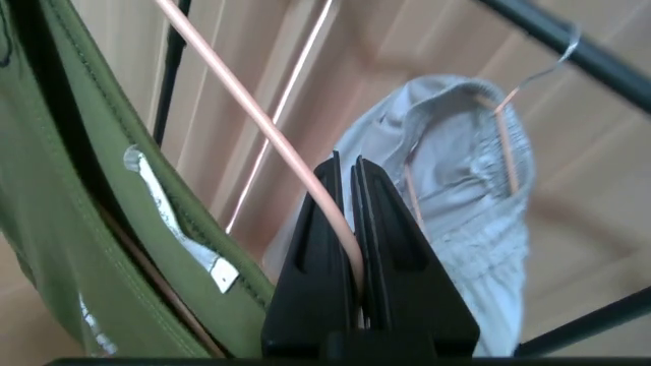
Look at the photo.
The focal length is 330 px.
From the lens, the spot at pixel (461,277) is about 273 millimetres away.
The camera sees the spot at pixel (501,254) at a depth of 261 millimetres.
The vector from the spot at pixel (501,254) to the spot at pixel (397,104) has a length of 329 millimetres.
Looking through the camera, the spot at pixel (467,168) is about 361 millimetres away.
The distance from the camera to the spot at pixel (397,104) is 532 millimetres.
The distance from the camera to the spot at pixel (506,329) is 250 millimetres.
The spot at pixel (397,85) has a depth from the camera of 596 millimetres.
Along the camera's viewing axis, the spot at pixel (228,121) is 883 millimetres out.
